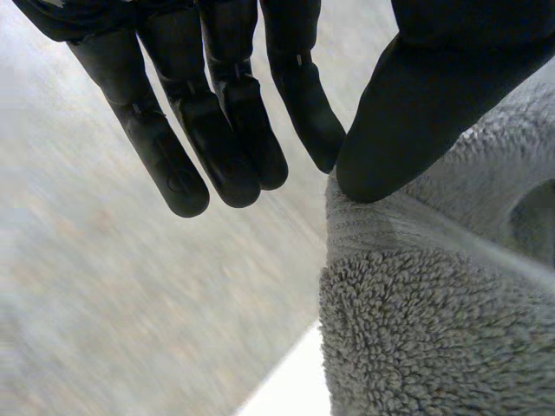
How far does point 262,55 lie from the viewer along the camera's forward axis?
0.685 meters

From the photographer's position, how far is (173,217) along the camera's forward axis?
1.990 ft

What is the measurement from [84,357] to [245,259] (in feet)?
1.006

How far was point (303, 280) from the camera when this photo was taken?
649 mm

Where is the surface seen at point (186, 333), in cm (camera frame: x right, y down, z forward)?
(-15.9, 21.3, 59.0)

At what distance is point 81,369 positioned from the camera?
54.7 cm

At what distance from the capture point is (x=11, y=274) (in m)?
0.541

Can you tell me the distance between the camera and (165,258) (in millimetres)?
596

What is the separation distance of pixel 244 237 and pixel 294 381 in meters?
0.257

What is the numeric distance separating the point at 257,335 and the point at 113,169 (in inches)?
15.42

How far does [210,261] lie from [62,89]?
397mm

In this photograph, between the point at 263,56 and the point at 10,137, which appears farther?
the point at 263,56

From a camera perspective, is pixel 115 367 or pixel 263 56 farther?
pixel 263 56

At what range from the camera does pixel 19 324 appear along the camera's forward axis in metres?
0.535

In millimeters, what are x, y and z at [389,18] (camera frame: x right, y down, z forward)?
(254, -439, 769)

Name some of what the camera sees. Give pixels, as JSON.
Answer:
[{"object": "towel", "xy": [416, 347]}]

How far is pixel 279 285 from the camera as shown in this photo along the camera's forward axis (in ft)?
2.090
